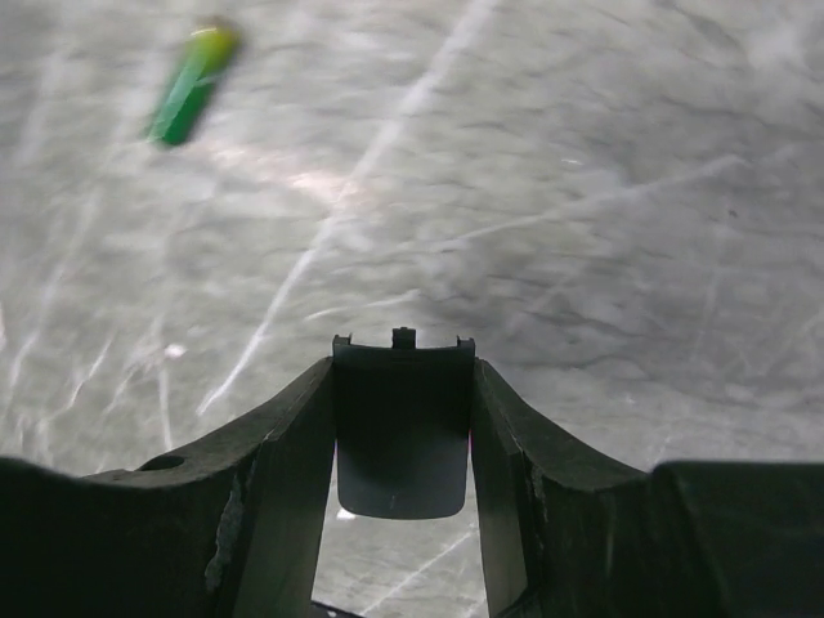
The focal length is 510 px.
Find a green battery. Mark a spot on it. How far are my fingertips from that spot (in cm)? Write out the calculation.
Where the fingertips would meet: pixel (403, 369), depth ≈ 14.9 cm
Green battery: pixel (213, 44), depth ≈ 14.9 cm
Ahead = object depth - fingertip depth = 14.9 - 14.9 = 0.0 cm
Right of the fingertips ≈ -5.7 cm
Down from the fingertips ≈ -9.6 cm
Straight-line distance = √(ahead² + right² + down²) = √(0.0² + (-5.7)² + (-9.6)²) = 11.2 cm
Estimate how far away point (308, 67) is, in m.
0.15
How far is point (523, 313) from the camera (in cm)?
17.7
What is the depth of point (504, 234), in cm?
16.6
